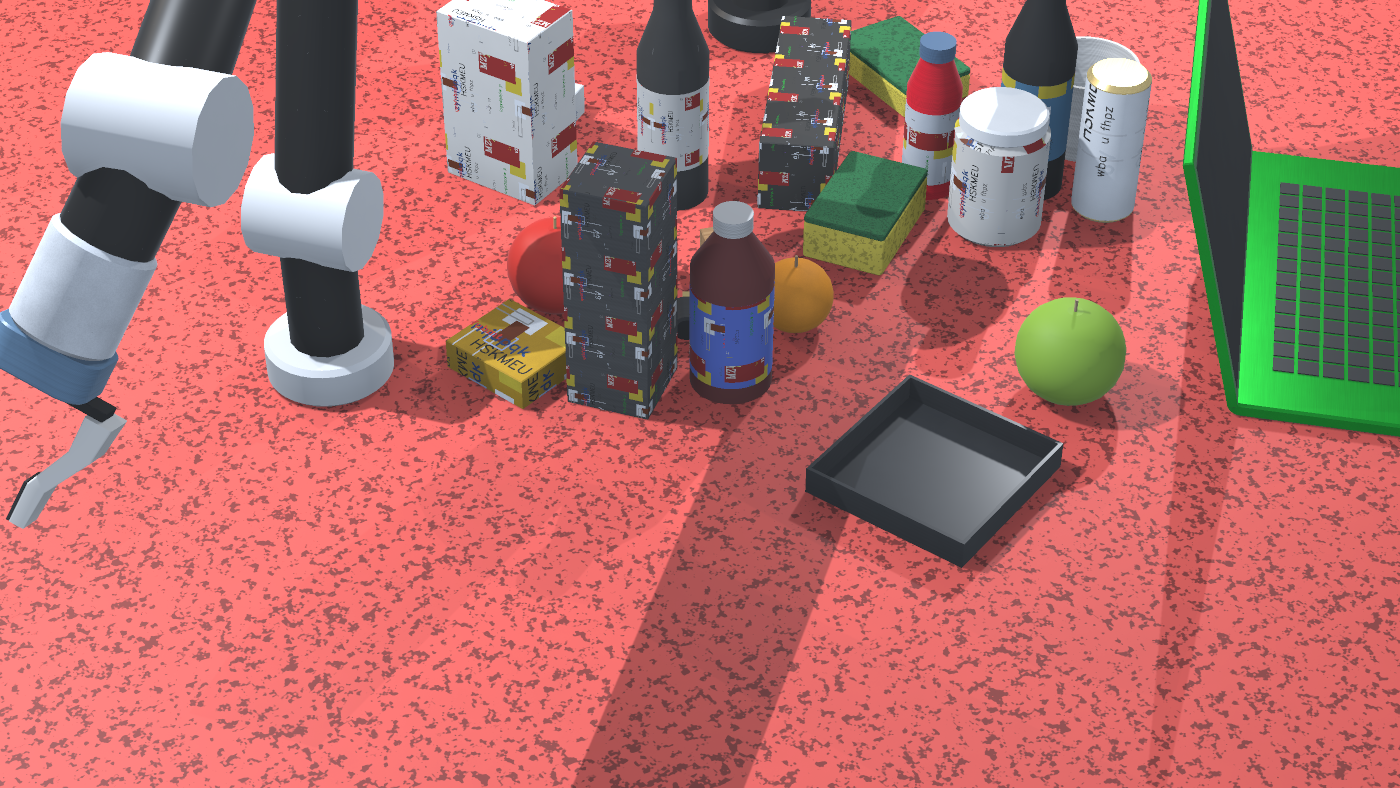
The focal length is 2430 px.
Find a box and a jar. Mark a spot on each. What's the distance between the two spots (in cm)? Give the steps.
Box: pixel (509, 94), depth ≈ 200.7 cm
Jar: pixel (999, 167), depth ≈ 196.4 cm
Offset across the image ≈ 40.5 cm
Depth offset = 200.7 - 196.4 = 4.3 cm
Straight-line distance = sqrt(offset across the image^2 + depth offset^2) = sqrt(40.5^2 + 4.3^2) = 40.7 cm
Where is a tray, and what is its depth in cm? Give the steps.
Position in the image: (934, 469)
Opposite edges: (851, 427), (1019, 508)
Span in the image = sqrt((1019 - 851)^2 + (508 - 427)^2) = 187 px
Physical span ≈ 14.4 cm
Distance = focal length * physical span / span in the image = 2430 * 14.4 / 187 = 187.1 cm
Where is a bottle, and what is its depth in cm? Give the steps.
Position in the image: (933, 111)
Opposite edges: (905, 113), (958, 117)
Span in the image = sqrt((958 - 905)^2 + (117 - 113)^2) = 53 px
Physical span ≈ 4.5 cm
Distance = focal length * physical span / span in the image = 2430 * 4.5 / 53 = 206.3 cm
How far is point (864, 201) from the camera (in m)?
2.000
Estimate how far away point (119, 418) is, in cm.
141.4
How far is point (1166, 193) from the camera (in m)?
2.083
